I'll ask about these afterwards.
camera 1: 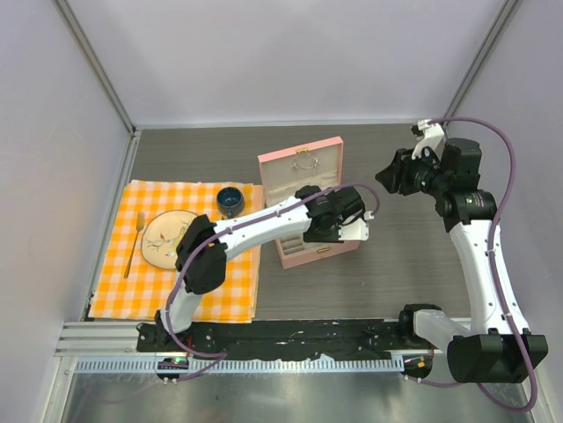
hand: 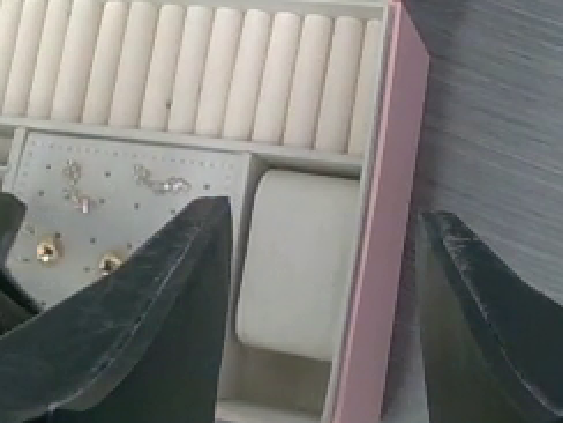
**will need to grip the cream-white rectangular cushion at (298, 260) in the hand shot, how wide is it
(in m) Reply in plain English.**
About 0.041 m.

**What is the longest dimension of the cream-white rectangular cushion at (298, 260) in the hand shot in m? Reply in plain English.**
It measures roughly 0.069 m.

